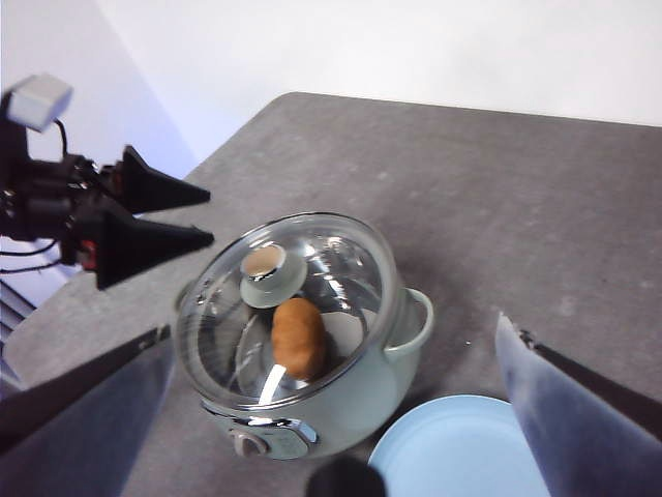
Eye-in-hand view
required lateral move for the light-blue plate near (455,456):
Right
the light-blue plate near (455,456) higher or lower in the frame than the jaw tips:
Lower
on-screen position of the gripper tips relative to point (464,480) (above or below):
Above
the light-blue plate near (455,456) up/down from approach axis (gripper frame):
Down 28.0cm
